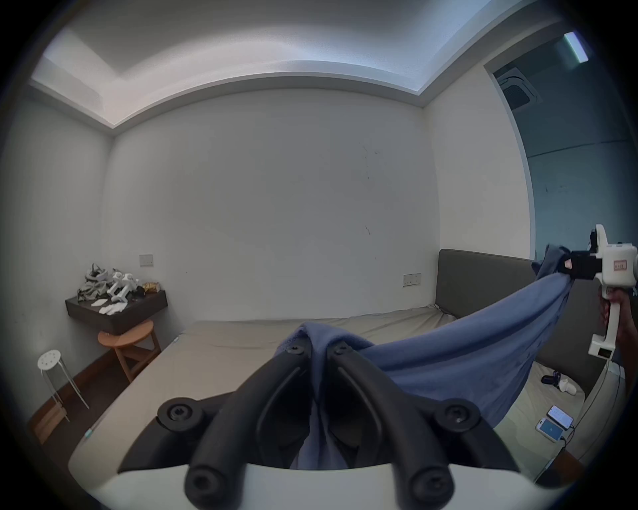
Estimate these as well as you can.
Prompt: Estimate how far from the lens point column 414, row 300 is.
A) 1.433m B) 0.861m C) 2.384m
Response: A

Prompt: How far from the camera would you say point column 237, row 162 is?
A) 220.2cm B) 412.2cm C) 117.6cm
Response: C

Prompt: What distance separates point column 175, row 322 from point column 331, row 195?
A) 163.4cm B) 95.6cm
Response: A

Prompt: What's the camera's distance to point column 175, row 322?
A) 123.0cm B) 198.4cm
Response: A

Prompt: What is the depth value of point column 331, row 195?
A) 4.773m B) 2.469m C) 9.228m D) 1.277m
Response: D

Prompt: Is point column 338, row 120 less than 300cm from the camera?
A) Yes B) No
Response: A

